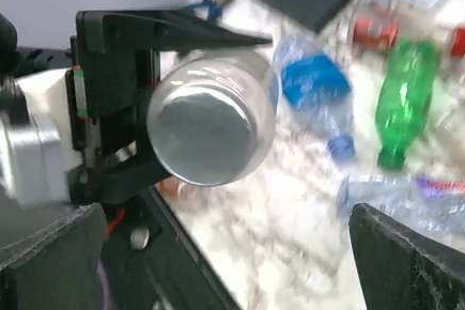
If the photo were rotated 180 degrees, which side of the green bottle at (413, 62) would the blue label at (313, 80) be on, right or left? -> right
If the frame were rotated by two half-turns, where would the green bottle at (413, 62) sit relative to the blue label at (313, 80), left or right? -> right
